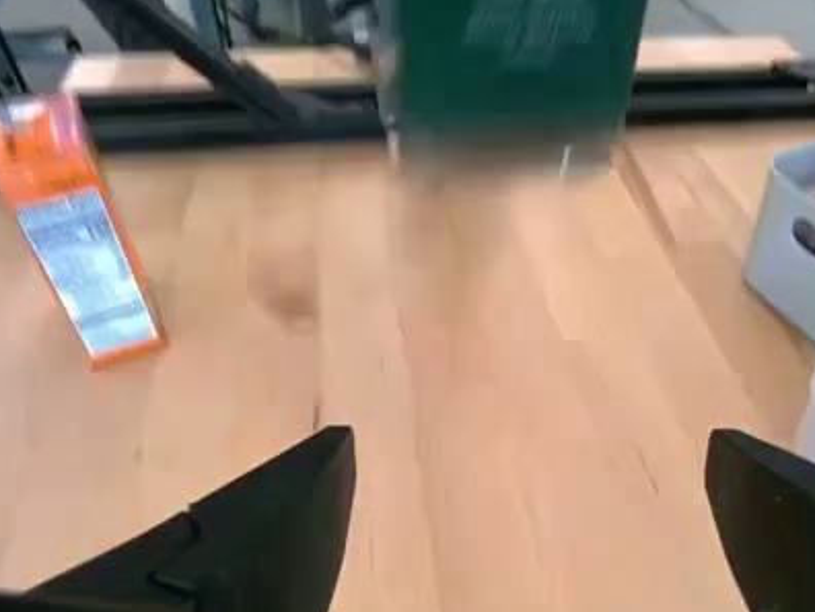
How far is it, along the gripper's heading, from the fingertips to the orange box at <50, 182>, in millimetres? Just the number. 208
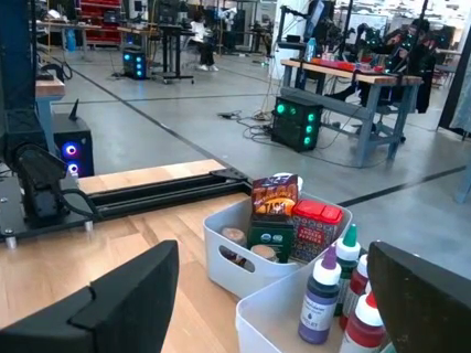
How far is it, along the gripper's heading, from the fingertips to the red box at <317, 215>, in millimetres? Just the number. 364
